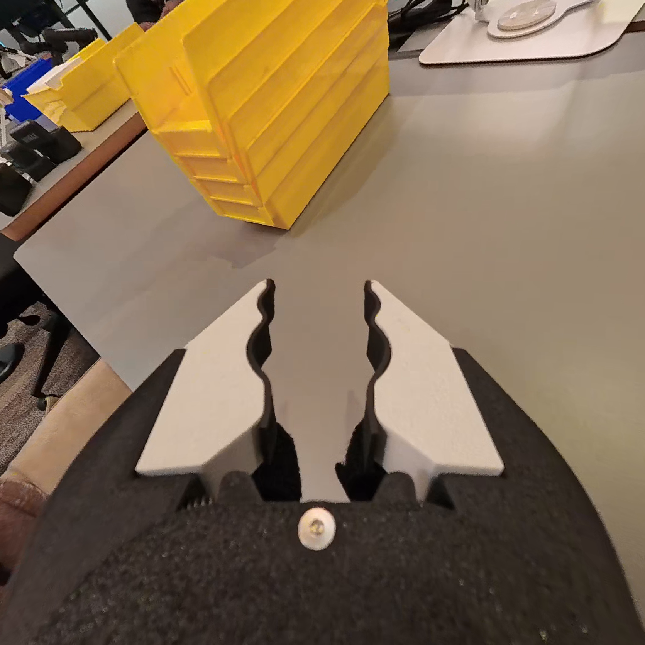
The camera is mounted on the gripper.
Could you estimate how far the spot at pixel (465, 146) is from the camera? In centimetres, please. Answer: About 32 centimetres.
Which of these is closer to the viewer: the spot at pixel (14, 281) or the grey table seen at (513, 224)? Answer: The grey table seen at (513, 224).
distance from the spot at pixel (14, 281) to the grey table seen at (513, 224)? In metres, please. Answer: About 1.29 metres.
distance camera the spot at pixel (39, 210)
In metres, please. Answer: About 0.64 metres.
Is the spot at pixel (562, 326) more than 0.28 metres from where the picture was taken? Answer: No.
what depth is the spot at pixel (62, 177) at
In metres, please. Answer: About 0.65 metres.
